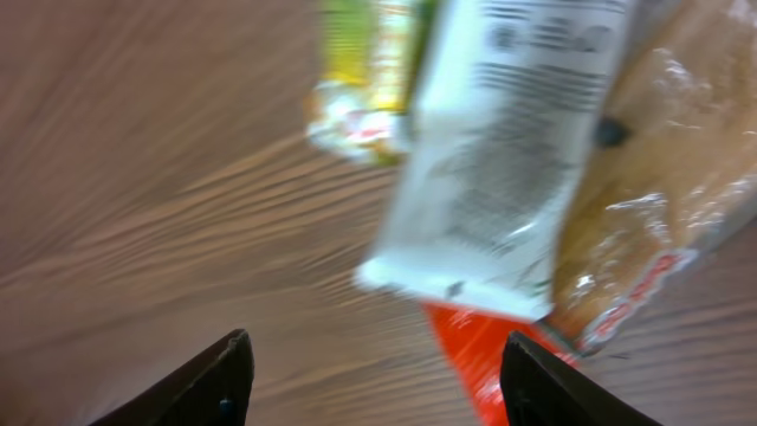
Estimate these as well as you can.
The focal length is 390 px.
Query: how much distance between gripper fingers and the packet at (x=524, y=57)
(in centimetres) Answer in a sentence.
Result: The packet at (x=524, y=57) lies roughly 9.0 centimetres from the fingertips.
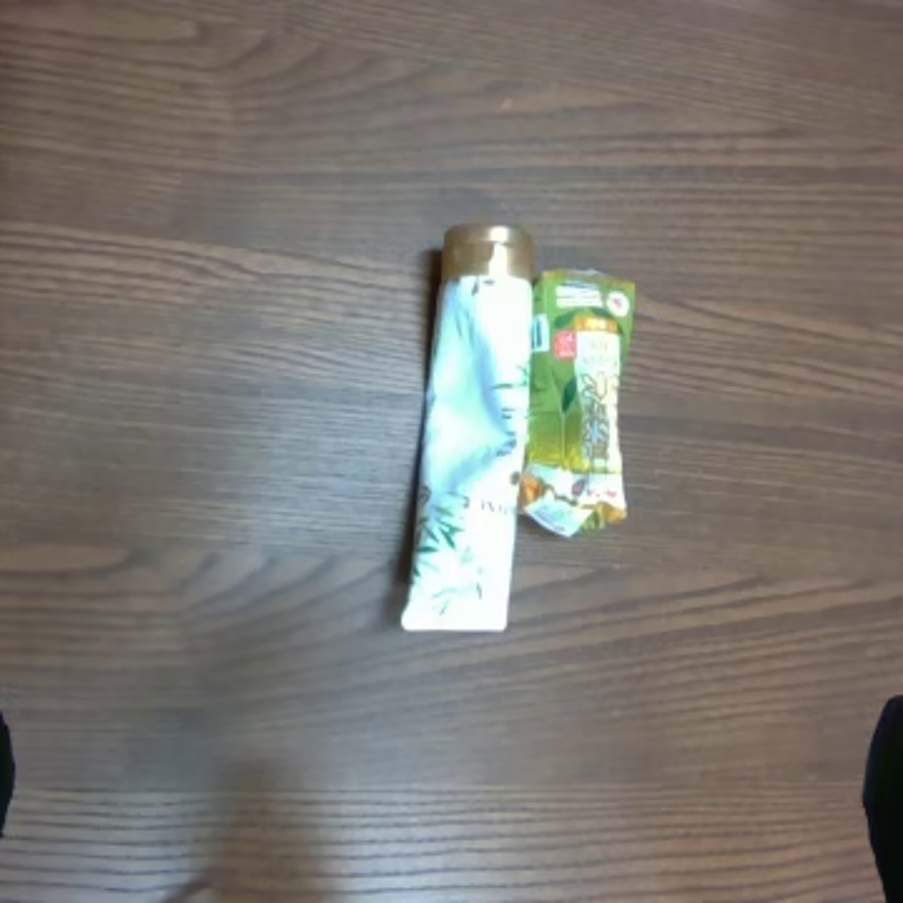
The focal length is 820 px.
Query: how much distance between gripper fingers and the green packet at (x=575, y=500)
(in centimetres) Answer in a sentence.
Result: The green packet at (x=575, y=500) lies roughly 33.3 centimetres from the fingertips.
